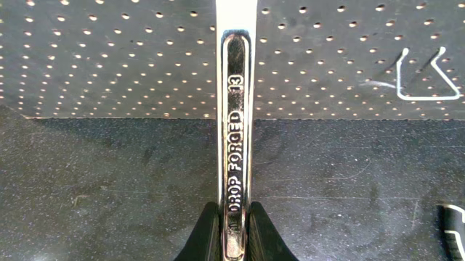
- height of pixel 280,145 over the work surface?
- 0.0 cm
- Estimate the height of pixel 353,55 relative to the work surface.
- 11.3 cm
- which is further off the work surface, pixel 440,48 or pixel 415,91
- Pixel 440,48
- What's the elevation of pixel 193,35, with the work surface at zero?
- 13.9 cm
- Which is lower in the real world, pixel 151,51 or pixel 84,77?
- Pixel 84,77
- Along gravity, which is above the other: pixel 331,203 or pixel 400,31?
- Pixel 400,31
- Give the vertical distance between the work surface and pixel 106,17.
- 15.9 cm
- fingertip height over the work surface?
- 18.2 cm
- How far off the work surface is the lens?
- 28.4 cm
